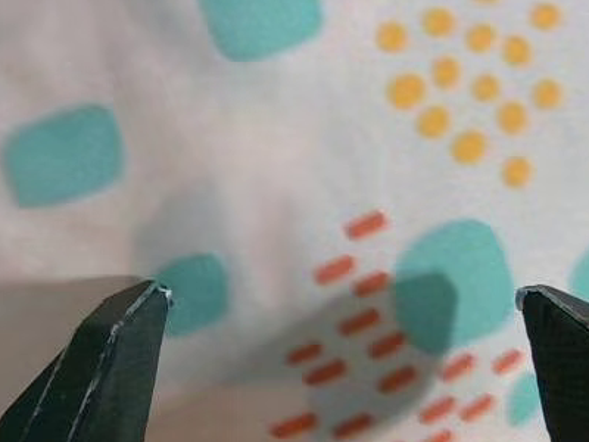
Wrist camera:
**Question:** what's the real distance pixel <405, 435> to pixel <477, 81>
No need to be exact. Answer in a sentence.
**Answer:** My estimate is 8cm.

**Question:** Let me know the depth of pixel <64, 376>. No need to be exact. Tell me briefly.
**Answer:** Looks like 8cm.

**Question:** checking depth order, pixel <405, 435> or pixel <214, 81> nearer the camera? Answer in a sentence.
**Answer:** Pixel <214, 81> is closer to the camera.

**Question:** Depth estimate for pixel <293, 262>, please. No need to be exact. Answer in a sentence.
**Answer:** That's 11cm.

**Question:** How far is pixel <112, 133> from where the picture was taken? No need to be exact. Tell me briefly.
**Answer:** Estimated at 10cm.

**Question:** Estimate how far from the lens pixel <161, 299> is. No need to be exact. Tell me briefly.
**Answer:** About 11cm from the camera.

